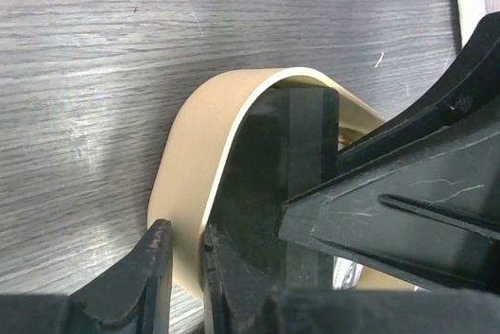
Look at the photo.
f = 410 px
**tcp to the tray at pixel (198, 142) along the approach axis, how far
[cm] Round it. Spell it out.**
Two centimetres

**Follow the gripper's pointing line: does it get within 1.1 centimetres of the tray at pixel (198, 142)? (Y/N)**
N

